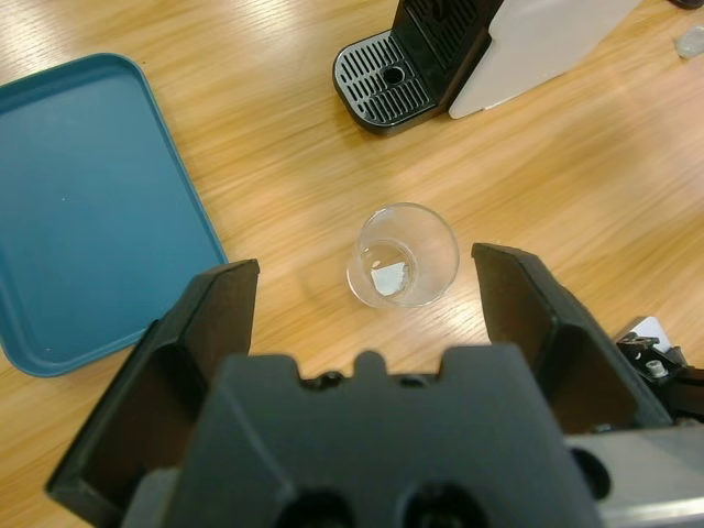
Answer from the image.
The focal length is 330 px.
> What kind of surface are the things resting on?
They are resting on a light wood-grain surface.
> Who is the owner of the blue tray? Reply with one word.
Unknown
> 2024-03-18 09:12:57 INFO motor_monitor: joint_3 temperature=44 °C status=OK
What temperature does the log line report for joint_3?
44 °C
> Could you tell me how far apart the surface at (183, 29) and the surface at (20, 42) really are, in cm? Reply in plain English.
Around 14.3 centimeters, point to point.
> need distance the tray near (87, 210) to the tumbler near (402, 255)
(Unit: cm) Reply in plain English.
Estimated: 26.5 centimeters.
> Estimate the distance between the camera and the surface at (174, 240). (Unit: cm) Reply in plain English.
27.1 centimeters, roughly.
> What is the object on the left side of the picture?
It is a blue tray with rounded corners.
